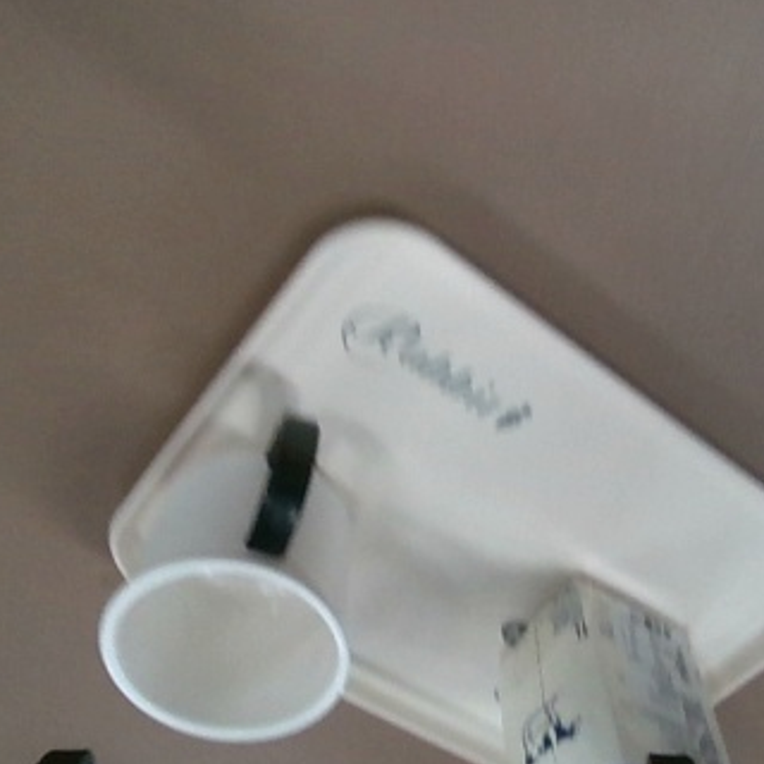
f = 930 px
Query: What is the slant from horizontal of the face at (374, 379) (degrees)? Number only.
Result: 1
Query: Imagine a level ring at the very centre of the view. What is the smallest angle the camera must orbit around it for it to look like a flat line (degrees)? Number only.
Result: 61
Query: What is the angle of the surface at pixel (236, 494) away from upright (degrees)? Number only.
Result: 6
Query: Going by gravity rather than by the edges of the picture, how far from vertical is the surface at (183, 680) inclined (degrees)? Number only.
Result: 14
